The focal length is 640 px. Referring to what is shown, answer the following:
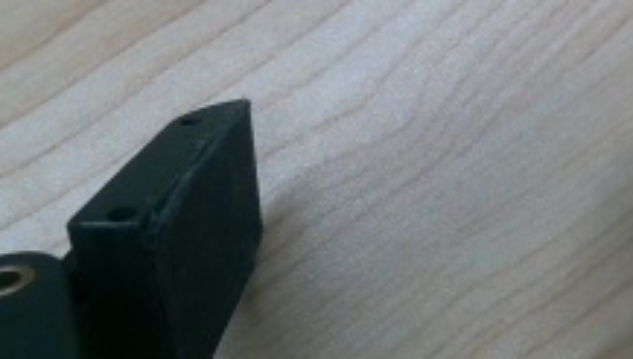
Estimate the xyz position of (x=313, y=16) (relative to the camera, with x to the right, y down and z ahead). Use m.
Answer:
(0.000, -0.032, 0.125)

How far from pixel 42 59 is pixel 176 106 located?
2.9 centimetres

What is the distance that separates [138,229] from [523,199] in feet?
0.21

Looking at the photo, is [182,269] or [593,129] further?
[593,129]

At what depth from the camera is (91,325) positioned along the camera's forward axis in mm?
73

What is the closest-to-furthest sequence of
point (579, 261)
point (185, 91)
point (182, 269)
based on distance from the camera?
point (182, 269) → point (579, 261) → point (185, 91)

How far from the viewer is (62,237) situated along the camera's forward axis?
0.11 m

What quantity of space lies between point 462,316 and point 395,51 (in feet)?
0.17

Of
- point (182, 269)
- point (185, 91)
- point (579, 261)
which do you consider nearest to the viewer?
point (182, 269)

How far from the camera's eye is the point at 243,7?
12.8 centimetres

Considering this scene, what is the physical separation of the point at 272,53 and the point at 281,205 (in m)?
0.03

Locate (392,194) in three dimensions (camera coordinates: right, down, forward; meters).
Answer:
(0.013, 0.002, 0.107)

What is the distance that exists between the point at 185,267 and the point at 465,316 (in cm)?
4.5

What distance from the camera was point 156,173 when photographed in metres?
0.08

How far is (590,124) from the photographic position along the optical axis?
4.23 inches

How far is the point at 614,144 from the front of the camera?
0.10 m

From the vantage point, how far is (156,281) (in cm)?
7.0

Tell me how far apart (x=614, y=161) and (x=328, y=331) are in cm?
5.6

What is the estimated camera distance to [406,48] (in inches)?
4.70

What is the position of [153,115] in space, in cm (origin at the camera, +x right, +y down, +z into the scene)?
(-2.9, -1.2, 12.1)

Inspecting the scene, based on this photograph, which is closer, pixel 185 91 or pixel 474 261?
pixel 474 261

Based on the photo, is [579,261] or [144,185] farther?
[579,261]

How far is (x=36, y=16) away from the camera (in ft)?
0.44
